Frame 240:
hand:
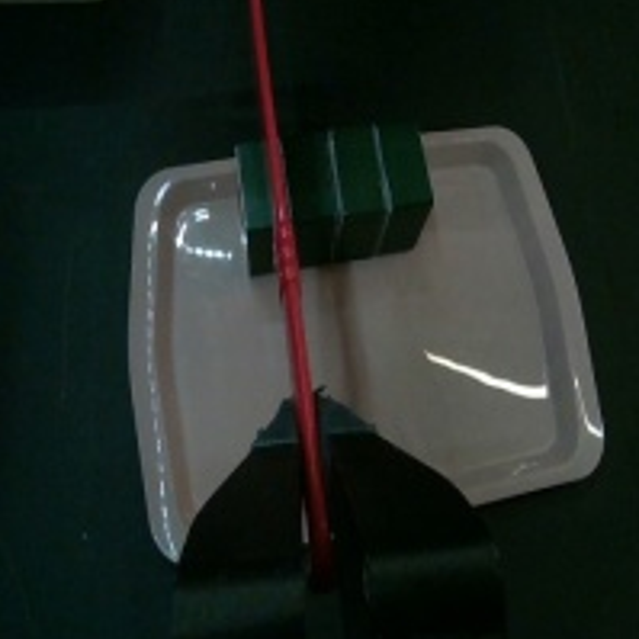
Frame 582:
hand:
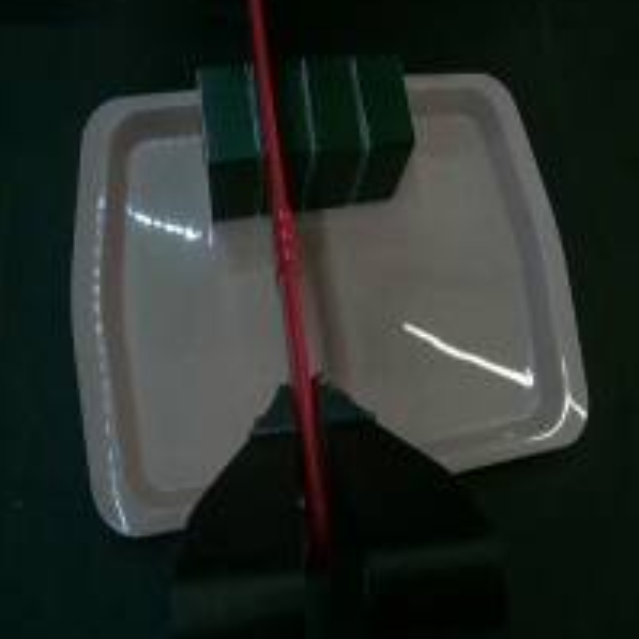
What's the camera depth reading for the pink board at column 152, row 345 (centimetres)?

About 23.1 centimeters.

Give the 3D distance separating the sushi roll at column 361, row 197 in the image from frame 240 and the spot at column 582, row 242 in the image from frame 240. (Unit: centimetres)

About 14.5 centimeters.

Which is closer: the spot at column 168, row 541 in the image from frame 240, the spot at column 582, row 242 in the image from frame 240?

The spot at column 168, row 541 in the image from frame 240.

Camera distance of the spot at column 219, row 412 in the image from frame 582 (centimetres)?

About 22.9 centimeters.

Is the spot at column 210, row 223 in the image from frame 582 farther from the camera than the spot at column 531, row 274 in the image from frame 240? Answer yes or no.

No.

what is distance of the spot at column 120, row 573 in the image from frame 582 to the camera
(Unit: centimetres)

About 20.8 centimeters.

